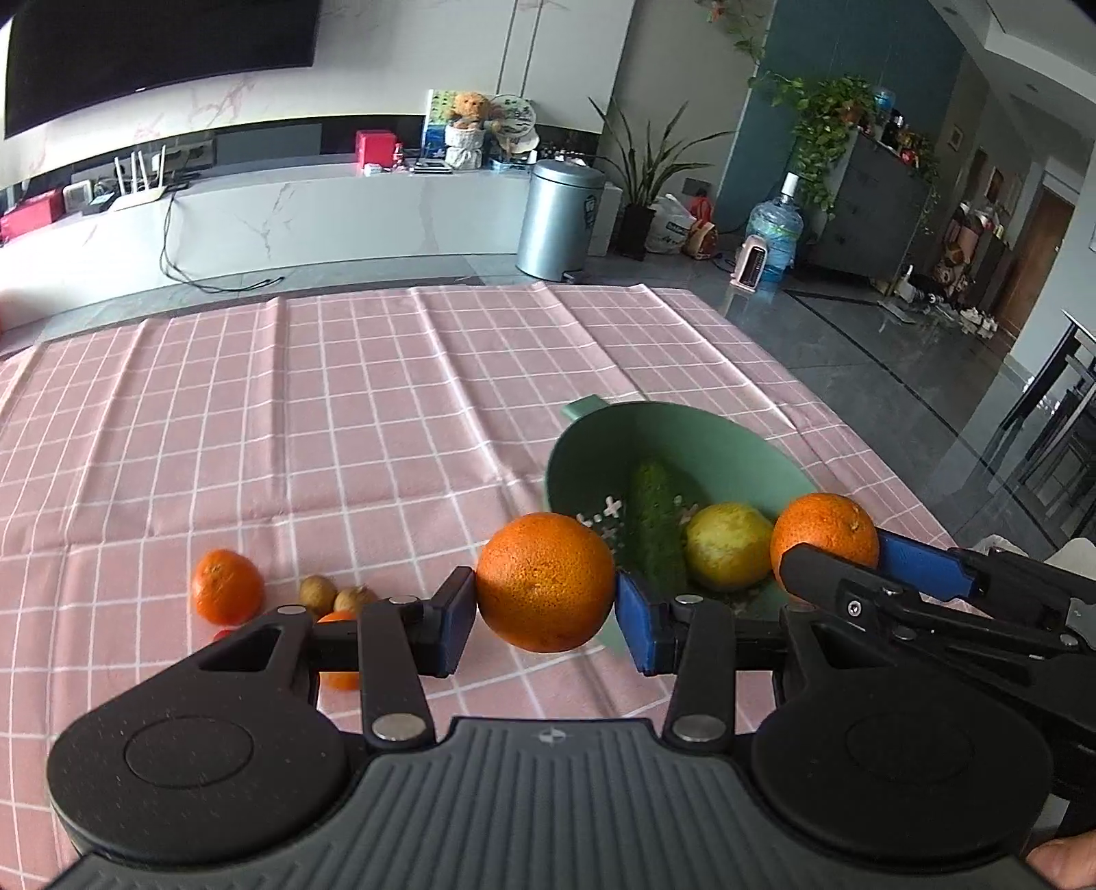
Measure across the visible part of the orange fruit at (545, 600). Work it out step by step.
Real size ≈ 4.1 cm
Edge pixels: (545, 513), (545, 652)
Size in the image = 652 - 513 = 139 px
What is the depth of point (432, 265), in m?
1.651
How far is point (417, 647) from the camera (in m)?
0.098
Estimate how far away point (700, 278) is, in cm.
210.3
